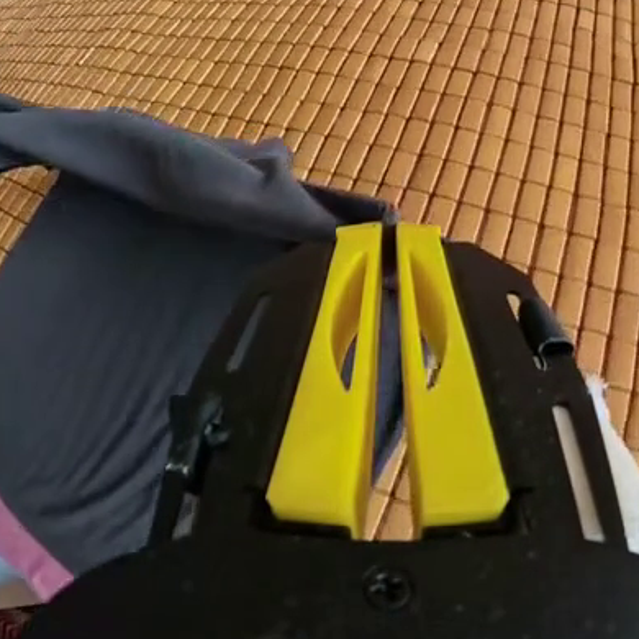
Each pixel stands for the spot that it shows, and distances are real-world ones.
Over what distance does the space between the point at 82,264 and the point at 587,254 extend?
488mm

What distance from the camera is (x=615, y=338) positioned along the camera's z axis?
31.7 cm

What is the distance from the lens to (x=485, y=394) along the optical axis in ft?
0.24

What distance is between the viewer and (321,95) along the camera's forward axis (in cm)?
46.2

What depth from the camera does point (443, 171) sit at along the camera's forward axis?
0.40 metres

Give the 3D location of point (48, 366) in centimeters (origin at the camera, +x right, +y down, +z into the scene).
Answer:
(-27.0, 5.6, 42.6)

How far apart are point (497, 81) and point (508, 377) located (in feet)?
1.49

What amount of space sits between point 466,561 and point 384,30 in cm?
56.8

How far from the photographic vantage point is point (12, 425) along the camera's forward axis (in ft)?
1.36

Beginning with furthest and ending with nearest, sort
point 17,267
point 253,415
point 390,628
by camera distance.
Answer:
1. point 17,267
2. point 253,415
3. point 390,628

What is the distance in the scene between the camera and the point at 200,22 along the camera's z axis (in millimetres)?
565

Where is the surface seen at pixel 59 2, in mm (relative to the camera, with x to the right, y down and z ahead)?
(-564, -605, 720)

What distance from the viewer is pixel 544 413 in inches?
2.74

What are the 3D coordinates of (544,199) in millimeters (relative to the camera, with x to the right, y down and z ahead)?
(200, -102, 367)

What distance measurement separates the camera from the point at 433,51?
44.6 centimetres

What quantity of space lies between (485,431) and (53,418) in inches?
17.55

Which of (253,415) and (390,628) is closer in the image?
(390,628)

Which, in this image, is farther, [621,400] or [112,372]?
[112,372]

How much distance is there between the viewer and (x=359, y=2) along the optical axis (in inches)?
19.77

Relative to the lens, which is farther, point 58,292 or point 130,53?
point 130,53

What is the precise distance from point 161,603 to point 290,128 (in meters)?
0.47

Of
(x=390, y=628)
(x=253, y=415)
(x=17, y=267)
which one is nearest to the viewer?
(x=390, y=628)

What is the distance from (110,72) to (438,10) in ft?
1.54
